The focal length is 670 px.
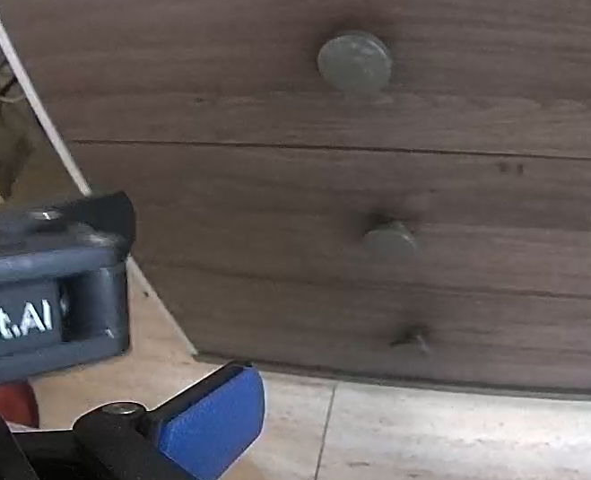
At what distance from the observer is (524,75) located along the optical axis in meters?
0.373

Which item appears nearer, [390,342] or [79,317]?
[79,317]

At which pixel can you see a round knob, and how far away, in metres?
(353,62), 0.380 metres

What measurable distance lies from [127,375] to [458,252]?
1.795ft

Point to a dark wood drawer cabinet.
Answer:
(423, 48)

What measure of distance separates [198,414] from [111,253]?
0.029 m

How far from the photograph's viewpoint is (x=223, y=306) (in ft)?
2.328

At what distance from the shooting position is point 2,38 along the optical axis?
471 millimetres

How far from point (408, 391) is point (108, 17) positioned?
544mm

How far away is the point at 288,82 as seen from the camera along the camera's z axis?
0.431 metres

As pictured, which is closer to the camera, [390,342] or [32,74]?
[32,74]

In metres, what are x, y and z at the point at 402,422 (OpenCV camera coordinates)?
(0.118, 0.212, 0.751)

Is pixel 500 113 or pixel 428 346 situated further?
pixel 428 346

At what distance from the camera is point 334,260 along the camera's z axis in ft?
1.921

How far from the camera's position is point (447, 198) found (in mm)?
481

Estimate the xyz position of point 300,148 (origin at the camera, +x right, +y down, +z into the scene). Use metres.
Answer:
(0.003, -0.065, 0.480)

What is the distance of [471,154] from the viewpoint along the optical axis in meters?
0.439

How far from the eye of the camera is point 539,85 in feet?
1.229

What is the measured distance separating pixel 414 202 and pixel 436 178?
0.107ft
